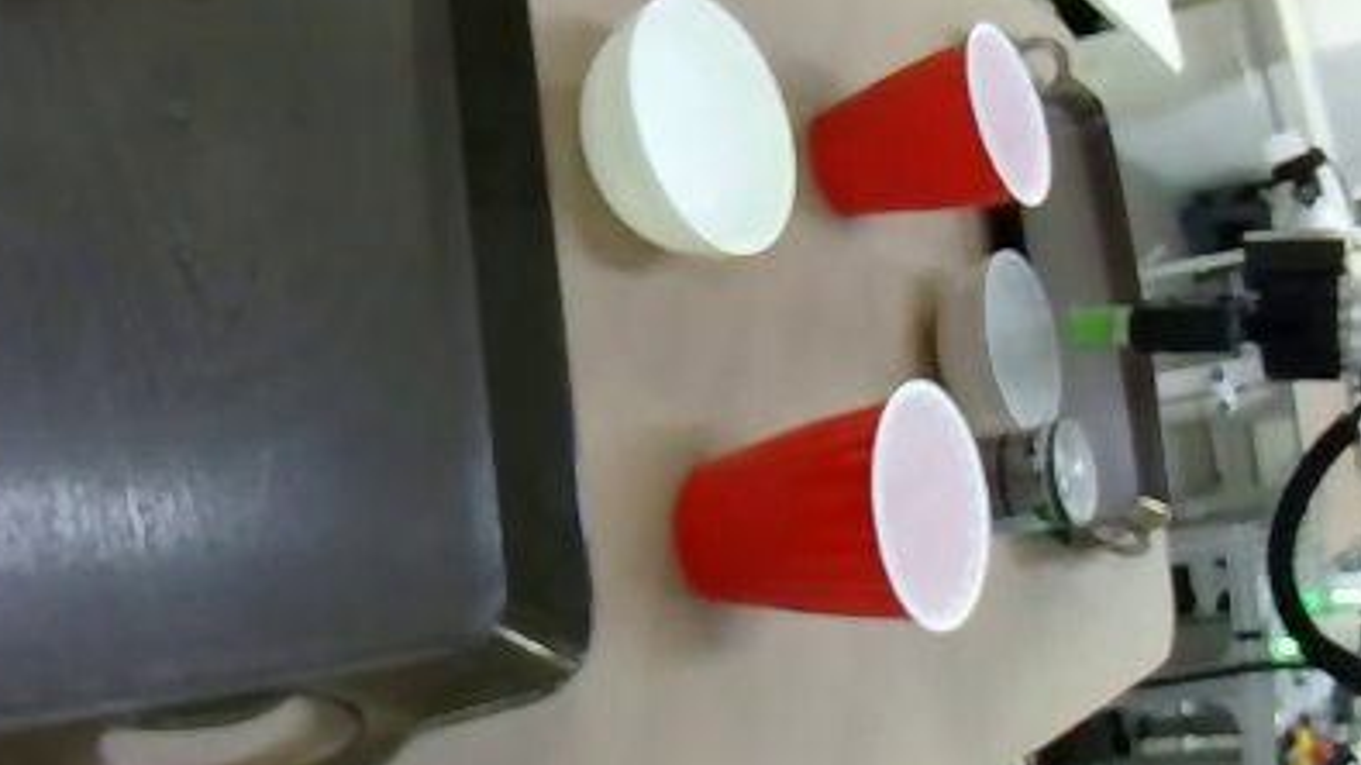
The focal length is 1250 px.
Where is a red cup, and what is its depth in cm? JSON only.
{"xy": [859, 511], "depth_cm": 45.1}
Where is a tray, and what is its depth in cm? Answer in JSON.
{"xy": [146, 380], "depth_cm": 33.7}
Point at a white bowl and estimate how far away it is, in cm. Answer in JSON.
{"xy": [683, 111], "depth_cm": 49.0}
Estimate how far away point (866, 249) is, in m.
0.696
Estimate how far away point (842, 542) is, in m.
0.457
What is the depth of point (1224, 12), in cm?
382.5
